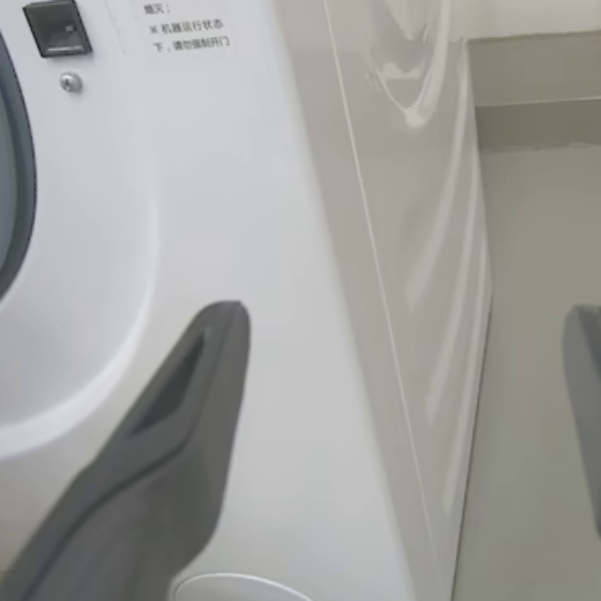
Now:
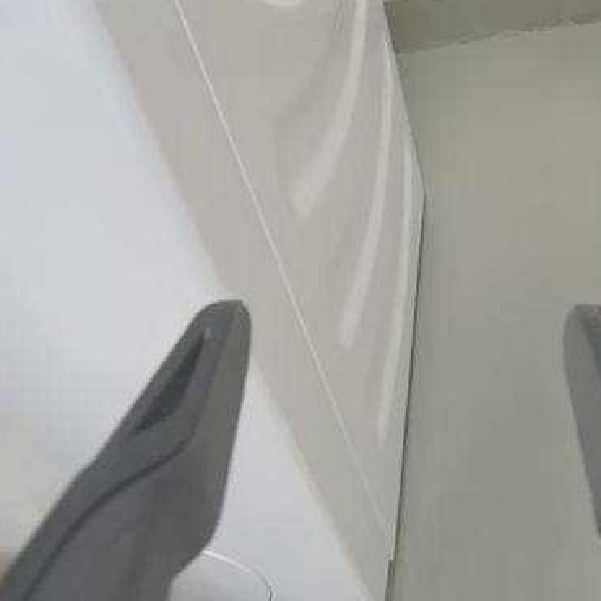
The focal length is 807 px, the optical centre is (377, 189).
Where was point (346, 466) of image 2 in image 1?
[423, 530]
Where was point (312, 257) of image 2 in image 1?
[414, 343]
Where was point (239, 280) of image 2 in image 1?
[369, 361]
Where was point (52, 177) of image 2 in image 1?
[246, 265]
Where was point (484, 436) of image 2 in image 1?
[537, 521]
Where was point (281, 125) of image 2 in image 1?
[403, 231]
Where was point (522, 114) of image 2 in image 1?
[587, 224]
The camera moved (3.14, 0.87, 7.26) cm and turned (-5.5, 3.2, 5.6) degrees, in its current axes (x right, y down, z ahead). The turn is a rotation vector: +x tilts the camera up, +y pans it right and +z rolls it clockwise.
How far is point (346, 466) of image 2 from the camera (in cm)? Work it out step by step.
In image 1: (423, 530)
Lens distortion: small
Without the rotation = (423, 530) rotated by (5.5, -3.2, -5.6) degrees = (405, 438)
Parallax in x = 405 - 346 = 59 px
Pixels from centre = 405 - 377 = 28 px
Depth = (focal length · move right - pixels from centre · move ahead) / parallax = (807 · 3.14 - 28 · 7.26) / 59 = (2533.98 - 203.28) / 59 = 2330.7 / 59 = 39.5 cm
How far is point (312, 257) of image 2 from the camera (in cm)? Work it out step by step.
In image 1: (414, 343)
Lens distortion: small
Without the rotation = (414, 343) rotated by (5.5, -3.2, -5.6) degrees = (380, 262)
Parallax in x = 380 - 312 = 68 px
Pixels from centre = 380 - 377 = 3 px
Depth = (focal length · move right - pixels from centre · move ahead) / parallax = (807 · 3.14 - 3 · 7.26) / 68 = (2533.98 - 21.78) / 68 = 2512.2 / 68 = 36.9 cm
